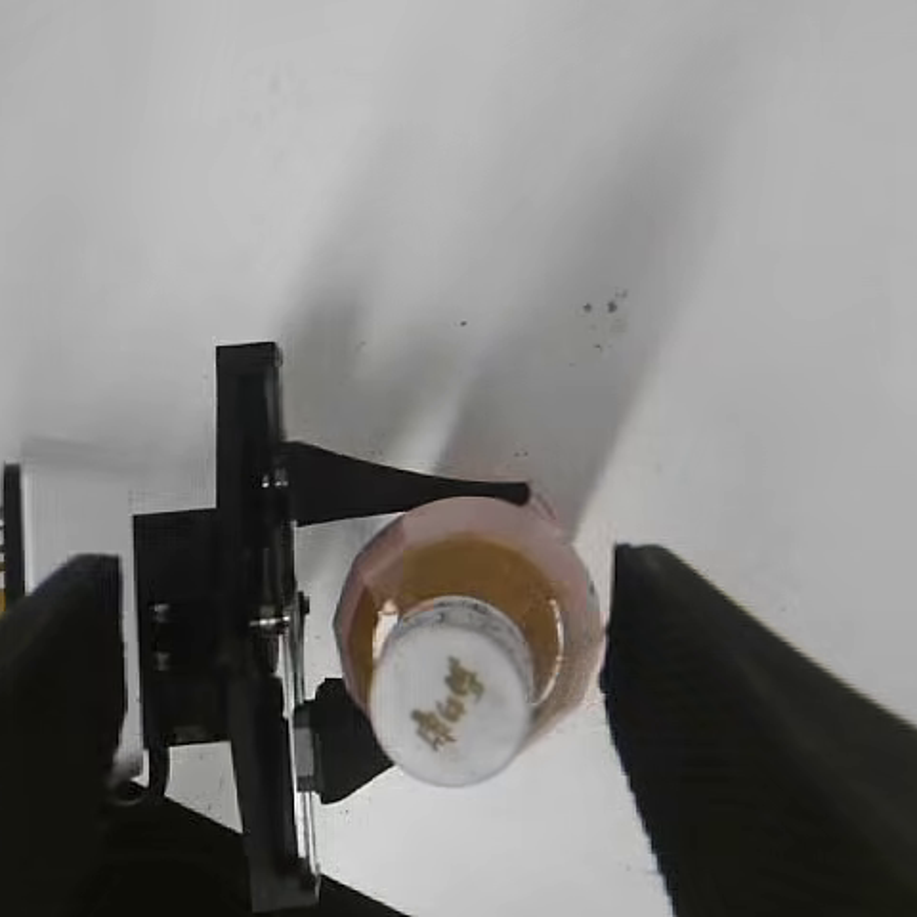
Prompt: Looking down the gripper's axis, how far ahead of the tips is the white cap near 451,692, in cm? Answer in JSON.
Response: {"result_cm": 3.2}

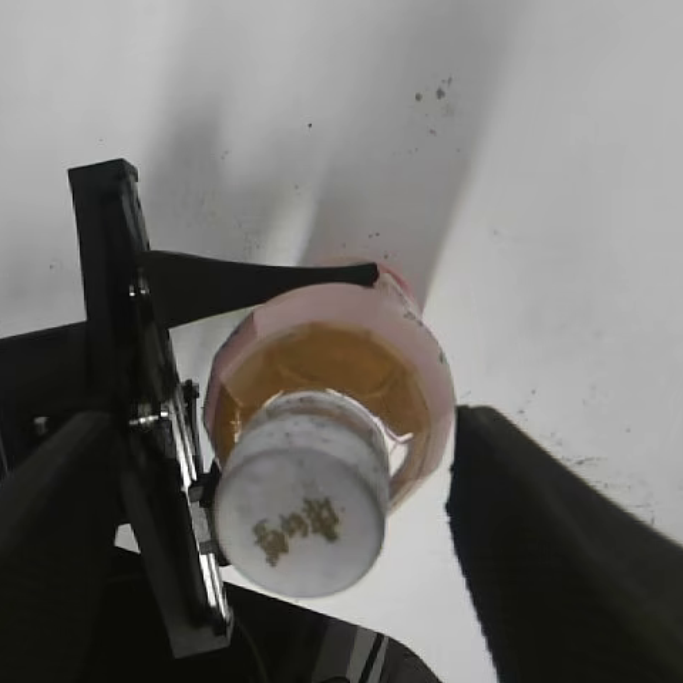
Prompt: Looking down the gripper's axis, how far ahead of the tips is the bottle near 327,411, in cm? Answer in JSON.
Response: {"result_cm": 0.6}

